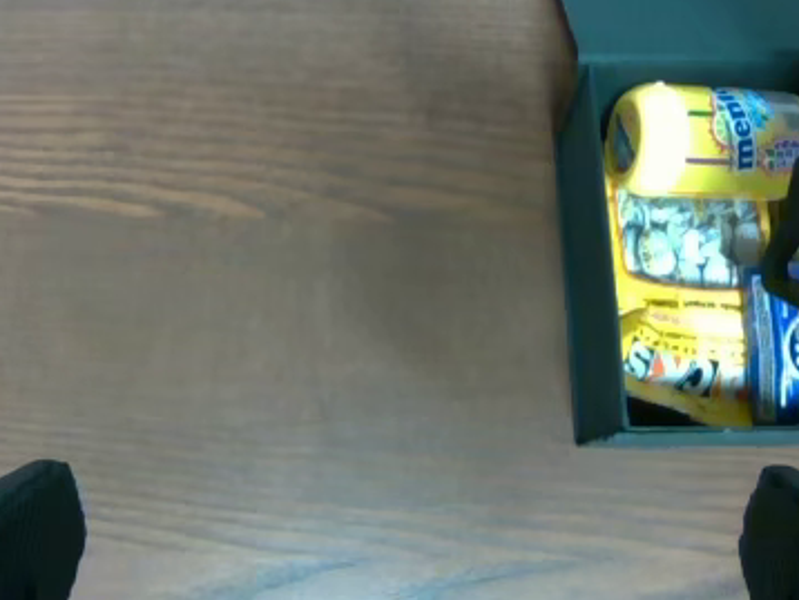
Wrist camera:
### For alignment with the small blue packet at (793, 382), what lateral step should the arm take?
Right by 17.9 centimeters.

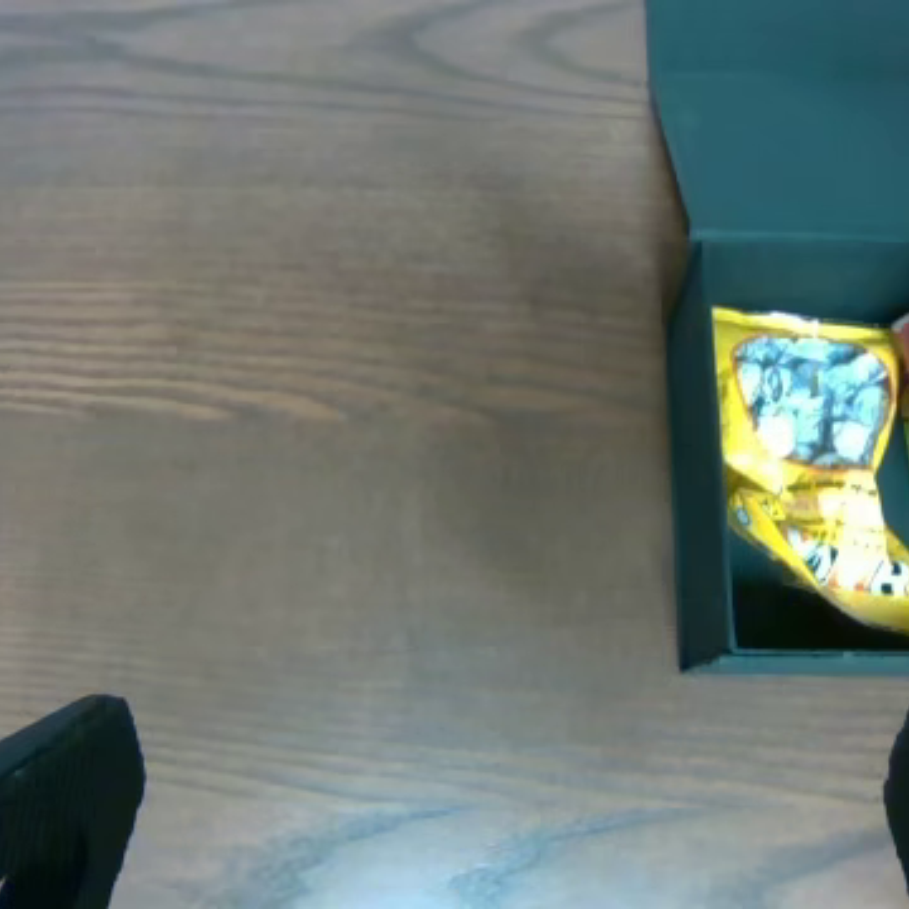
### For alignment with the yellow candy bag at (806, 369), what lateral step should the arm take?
Right by 14.1 centimeters.

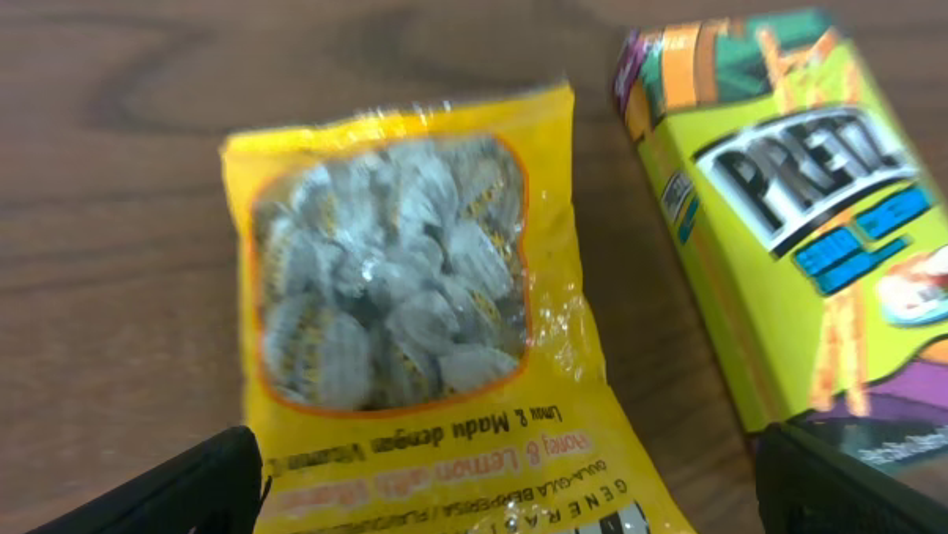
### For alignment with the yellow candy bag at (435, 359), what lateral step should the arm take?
Left by 1.6 centimeters.

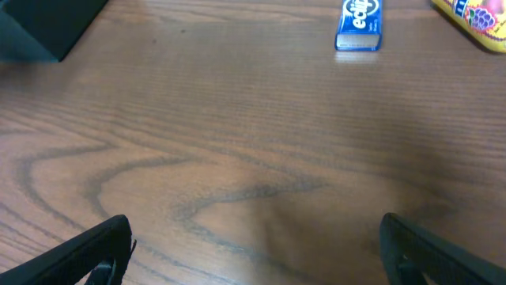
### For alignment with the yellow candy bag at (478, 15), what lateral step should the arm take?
Right by 17.9 centimeters.

